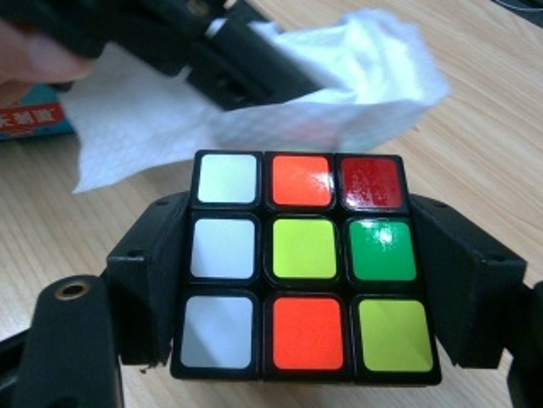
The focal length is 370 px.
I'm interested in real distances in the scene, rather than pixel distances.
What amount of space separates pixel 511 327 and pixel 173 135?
0.104 metres

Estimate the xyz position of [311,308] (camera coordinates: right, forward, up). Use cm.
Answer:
(0.8, 7.3, -2.1)

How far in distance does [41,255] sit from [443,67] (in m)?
0.291

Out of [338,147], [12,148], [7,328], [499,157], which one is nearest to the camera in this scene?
[338,147]

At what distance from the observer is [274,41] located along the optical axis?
10.3 cm

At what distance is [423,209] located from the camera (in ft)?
0.265

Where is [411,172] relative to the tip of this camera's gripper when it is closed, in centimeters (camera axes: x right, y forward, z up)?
(7.8, 10.8, 2.7)

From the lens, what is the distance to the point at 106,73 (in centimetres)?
11.2

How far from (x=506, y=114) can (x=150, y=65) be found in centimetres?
25.4

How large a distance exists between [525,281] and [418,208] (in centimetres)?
14.8

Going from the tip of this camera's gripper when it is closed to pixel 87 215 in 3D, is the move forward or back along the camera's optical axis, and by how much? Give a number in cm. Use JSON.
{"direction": "forward", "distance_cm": 7.0}

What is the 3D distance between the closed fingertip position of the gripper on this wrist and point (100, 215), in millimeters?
116

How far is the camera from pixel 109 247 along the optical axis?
17.5cm

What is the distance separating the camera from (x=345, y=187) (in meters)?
0.087

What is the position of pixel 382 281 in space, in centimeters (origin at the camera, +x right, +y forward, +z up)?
(2.3, 7.6, -1.6)

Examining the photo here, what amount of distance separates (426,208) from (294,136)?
0.049 meters

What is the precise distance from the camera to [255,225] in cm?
8.1

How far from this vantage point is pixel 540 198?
0.220 m

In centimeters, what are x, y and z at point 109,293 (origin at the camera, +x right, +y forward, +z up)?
(-2.7, 6.1, -1.5)

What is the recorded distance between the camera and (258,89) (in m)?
0.102

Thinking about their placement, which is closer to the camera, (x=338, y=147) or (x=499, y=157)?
(x=338, y=147)

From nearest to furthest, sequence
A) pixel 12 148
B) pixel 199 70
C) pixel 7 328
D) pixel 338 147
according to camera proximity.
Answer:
pixel 199 70, pixel 338 147, pixel 7 328, pixel 12 148

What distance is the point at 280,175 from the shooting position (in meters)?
0.088

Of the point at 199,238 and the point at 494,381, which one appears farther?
the point at 494,381

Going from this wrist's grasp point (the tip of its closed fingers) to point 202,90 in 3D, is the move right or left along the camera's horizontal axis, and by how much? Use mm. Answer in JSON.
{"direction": "left", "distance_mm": 25}

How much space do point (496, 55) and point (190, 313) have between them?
326mm
